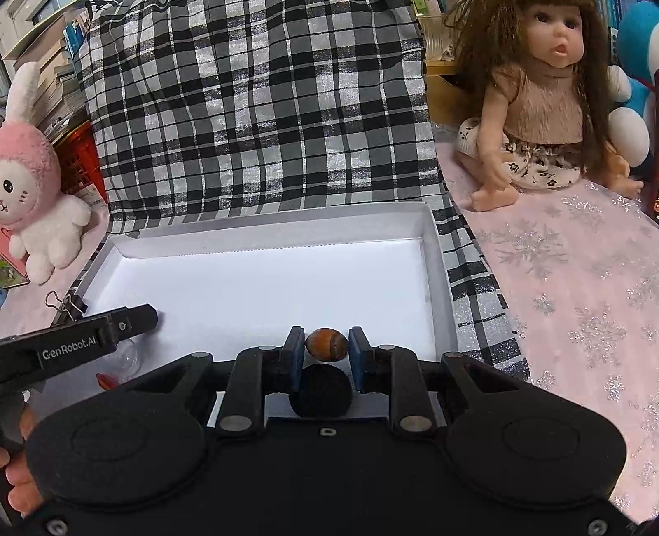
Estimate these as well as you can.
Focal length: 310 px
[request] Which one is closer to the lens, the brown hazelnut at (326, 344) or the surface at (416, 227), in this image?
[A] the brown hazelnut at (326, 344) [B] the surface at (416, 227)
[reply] [A]
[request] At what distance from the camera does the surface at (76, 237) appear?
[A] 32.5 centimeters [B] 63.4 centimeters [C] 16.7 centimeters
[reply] [A]
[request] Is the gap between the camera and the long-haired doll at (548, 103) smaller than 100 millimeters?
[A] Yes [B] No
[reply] [B]
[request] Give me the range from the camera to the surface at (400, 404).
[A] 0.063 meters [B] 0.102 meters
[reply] [A]
